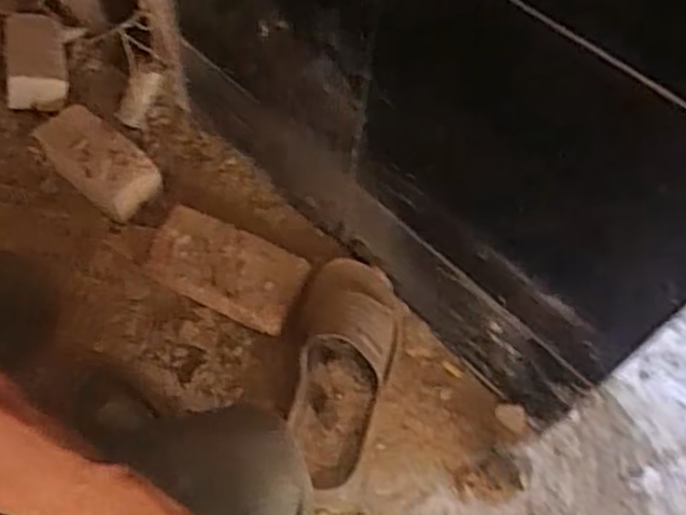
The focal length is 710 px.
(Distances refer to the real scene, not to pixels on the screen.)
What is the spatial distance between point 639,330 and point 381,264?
1.036ft

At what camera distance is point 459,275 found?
2.353ft

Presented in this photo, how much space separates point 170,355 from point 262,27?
37.1 cm

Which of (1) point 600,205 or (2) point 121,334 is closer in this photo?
(1) point 600,205

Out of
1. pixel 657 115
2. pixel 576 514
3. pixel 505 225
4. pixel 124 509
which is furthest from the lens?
pixel 576 514

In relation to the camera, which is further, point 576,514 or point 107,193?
point 107,193

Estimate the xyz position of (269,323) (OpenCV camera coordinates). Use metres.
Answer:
(-0.086, 0.076, 0.808)

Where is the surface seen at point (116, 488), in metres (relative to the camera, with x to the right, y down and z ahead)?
(-0.132, 0.135, 0.399)

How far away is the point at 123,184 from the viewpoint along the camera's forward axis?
0.858 meters

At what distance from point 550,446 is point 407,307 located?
208 mm

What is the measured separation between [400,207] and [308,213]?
201 millimetres

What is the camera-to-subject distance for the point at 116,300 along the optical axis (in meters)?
0.832

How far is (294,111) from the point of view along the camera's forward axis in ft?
2.572

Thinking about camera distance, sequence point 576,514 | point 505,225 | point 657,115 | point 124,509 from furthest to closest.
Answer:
point 576,514, point 505,225, point 657,115, point 124,509

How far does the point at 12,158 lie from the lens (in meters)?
0.873

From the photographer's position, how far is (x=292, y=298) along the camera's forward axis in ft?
2.637

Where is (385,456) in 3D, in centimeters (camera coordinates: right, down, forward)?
(4.1, 21.1, 76.7)

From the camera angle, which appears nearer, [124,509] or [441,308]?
[124,509]

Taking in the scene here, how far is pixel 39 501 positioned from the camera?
14.88 inches

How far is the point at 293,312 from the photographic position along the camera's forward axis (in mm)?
801

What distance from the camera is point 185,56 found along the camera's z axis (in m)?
0.883

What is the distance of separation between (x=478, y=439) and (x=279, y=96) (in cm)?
42.5

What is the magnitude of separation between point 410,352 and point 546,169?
293 millimetres
